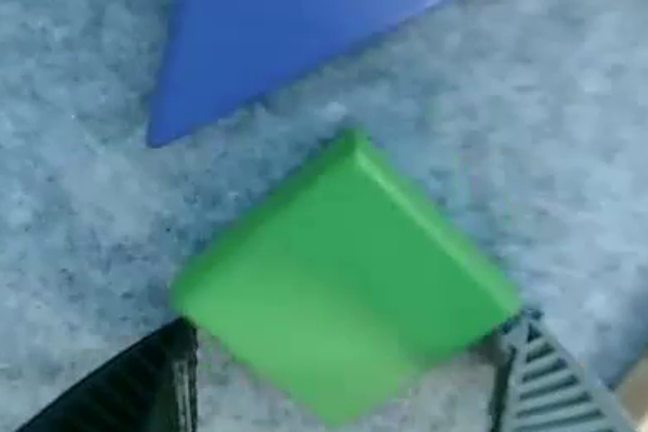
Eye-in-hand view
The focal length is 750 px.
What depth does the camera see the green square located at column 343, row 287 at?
10.0 centimetres
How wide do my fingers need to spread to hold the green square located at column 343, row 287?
3.5 centimetres
